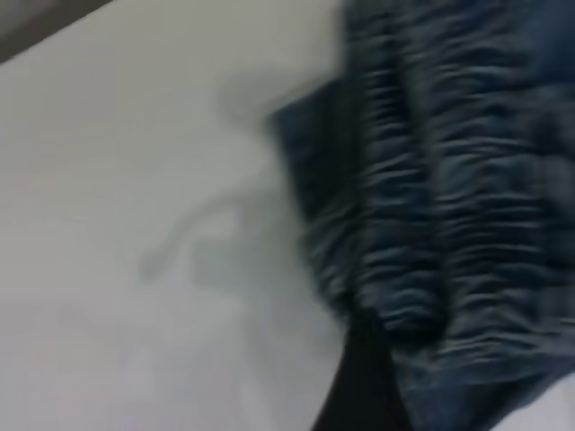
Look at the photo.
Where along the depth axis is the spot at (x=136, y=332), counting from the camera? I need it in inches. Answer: 11.2
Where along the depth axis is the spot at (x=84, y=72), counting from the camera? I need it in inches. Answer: 11.1
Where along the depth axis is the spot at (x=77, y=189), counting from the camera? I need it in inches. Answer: 11.2
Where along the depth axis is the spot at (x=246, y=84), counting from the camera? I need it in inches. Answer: 11.0
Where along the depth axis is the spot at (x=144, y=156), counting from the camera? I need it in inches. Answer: 11.1
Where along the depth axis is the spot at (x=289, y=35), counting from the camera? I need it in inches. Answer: 11.0
